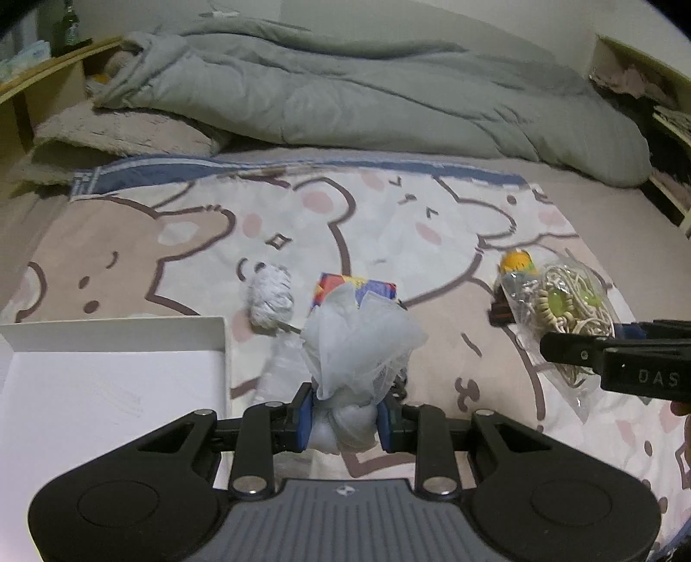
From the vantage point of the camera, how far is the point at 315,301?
35.6 cm

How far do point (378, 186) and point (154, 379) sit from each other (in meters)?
0.428

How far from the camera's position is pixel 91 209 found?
40.1cm

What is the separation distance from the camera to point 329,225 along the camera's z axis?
0.446 metres

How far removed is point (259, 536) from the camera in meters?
0.046

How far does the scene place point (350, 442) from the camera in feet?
0.440

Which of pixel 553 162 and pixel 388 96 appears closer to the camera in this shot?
pixel 388 96

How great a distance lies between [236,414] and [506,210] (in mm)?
571

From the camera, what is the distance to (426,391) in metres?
0.309

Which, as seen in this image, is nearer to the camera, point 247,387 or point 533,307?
point 533,307

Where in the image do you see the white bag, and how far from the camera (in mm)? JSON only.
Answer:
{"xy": [360, 341], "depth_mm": 127}

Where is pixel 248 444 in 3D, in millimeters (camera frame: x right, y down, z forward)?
(-25, 33, 78)

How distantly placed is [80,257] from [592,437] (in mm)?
729

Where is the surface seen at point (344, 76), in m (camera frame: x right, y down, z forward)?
(-0.002, -0.578, 0.619)

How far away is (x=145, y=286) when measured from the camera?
357 mm

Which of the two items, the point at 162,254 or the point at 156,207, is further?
the point at 156,207

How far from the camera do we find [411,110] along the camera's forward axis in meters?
0.626

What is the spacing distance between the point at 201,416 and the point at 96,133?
2.142 feet
